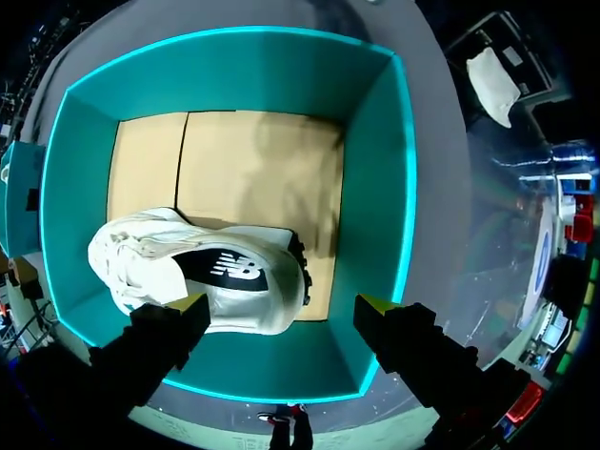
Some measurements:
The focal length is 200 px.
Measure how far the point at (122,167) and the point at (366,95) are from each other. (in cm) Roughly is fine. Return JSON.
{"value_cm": 35}
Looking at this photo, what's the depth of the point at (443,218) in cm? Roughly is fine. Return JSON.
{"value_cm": 28}
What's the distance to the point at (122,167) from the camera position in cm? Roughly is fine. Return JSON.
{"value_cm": 21}
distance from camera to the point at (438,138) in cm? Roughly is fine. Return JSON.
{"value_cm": 27}
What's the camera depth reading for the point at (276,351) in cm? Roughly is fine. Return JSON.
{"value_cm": 19}
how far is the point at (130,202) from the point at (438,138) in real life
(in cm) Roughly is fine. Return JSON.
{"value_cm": 50}
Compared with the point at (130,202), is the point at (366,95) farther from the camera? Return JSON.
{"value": false}
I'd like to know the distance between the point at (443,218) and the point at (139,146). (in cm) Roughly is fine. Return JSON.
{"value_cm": 50}
